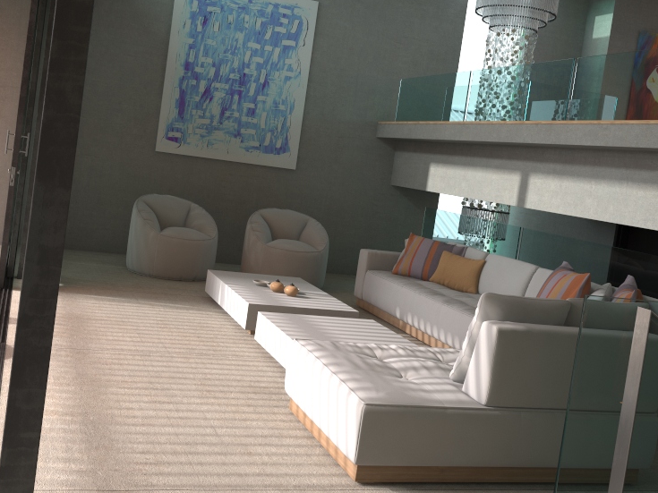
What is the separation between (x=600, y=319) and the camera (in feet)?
10.7

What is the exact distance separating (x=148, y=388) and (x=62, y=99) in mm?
2178

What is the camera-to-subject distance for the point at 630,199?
6211mm

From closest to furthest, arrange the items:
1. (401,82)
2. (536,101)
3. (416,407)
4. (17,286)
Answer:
(416,407), (17,286), (536,101), (401,82)

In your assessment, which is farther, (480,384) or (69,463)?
(480,384)

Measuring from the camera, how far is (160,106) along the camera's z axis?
8.94 m

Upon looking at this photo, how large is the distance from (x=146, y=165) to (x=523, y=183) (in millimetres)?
4208

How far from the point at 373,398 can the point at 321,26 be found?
22.5ft

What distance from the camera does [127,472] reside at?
10.6 ft

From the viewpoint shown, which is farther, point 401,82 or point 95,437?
point 401,82

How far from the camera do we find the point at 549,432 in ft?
12.3

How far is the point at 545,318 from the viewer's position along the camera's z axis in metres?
3.82

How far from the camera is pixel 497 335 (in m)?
3.60

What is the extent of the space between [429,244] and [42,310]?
5.26 metres

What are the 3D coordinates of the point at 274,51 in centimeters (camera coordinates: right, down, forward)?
(-65, -233, 929)

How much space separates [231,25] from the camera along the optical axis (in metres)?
9.06

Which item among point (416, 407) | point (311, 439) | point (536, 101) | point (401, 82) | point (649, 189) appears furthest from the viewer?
point (401, 82)

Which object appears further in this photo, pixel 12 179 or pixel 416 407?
pixel 12 179

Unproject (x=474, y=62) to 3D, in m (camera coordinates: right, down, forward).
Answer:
(1.91, -2.44, 10.44)

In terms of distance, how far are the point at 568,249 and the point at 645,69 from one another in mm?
2098

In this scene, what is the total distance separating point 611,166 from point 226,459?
4.26 meters

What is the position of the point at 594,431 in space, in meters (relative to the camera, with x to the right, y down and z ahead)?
(1.08, 0.75, 3.34)

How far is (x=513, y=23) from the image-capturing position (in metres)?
10.2
